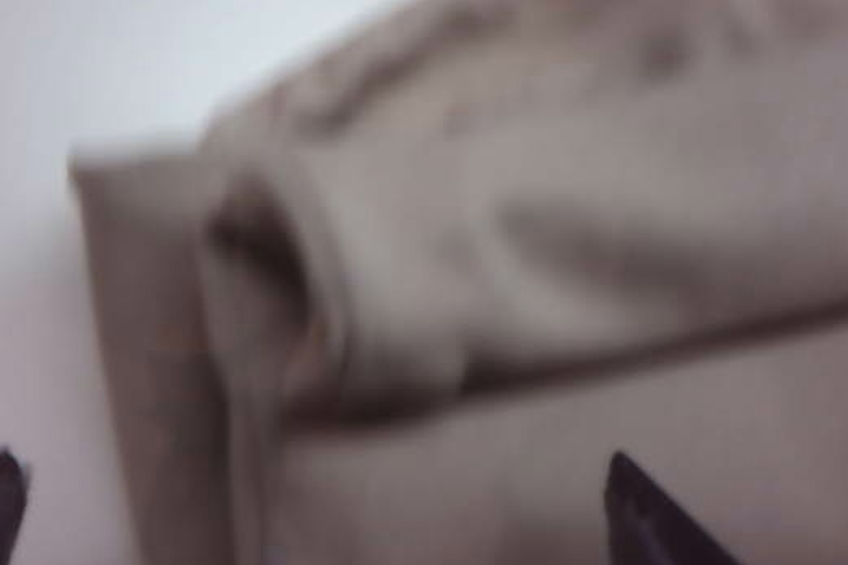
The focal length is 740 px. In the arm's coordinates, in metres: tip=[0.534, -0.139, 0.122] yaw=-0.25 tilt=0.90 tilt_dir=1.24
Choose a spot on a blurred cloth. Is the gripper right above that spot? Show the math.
Blurred cloth: at (528, 262)
Where the gripper would land: (302, 479)
Error right in the picture ~ 0.035 m
Error up in the picture ~ 0.035 m
Picture right, in the arm's axes = (cos(yaw), sin(yaw)) = (cos(-0.25), sin(-0.25)) = (0.969, -0.247)
Picture up, in the arm's axes = (-sin(yaw), cos(yaw)) = (0.247, 0.969)
Move = error right * picture right + error up * picture up = 0.035 * (0.969, -0.247) + 0.035 * (0.247, 0.969) = (0.043, 0.025) m
Target = tip + move = (0.534, -0.139) + (0.043, 0.025) = (0.577, -0.114) m
Distance to move = sqrt(0.043**2 + 0.025**2) = 0.050 m
Lined up (within 0.02 m)? 0.050 >= 0.02, so no
